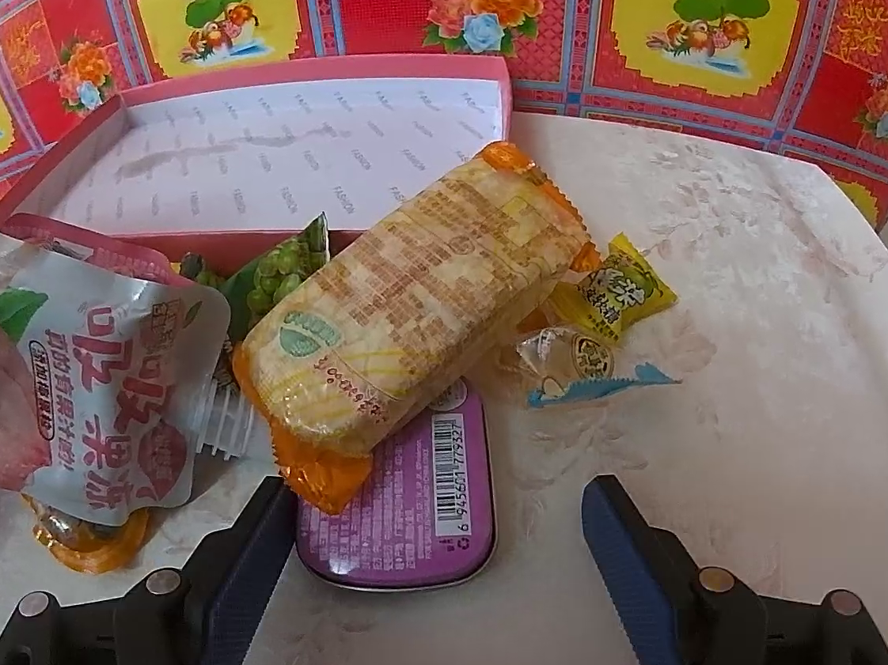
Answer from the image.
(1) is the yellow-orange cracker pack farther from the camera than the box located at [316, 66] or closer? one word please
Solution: Closer.
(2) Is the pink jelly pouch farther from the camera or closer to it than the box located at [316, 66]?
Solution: Closer.
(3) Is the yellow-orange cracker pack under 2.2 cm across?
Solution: No.
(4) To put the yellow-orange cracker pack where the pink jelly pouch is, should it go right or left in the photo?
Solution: Left.
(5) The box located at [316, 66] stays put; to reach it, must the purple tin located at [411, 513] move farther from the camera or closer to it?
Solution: Farther.
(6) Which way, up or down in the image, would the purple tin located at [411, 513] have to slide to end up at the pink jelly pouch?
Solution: Up.
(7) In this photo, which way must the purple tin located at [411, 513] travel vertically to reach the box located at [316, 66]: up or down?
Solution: Up.
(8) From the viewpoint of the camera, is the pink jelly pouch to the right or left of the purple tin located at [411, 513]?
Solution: Left.
